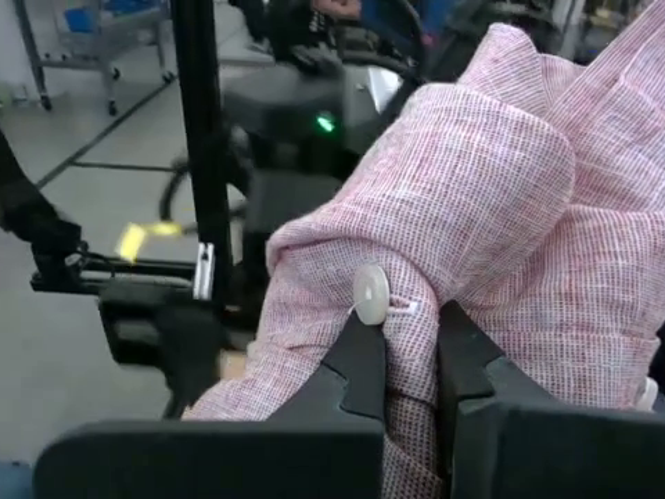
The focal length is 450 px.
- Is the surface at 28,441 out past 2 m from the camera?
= no
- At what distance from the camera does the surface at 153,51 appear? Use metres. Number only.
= 4.87
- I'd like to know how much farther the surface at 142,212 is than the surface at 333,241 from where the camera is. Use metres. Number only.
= 2.51
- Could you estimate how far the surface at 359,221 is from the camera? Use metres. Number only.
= 0.10
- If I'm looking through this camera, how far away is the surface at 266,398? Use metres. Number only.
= 0.10
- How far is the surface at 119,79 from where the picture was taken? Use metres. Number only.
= 4.66
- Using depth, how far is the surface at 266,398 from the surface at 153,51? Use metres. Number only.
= 5.58
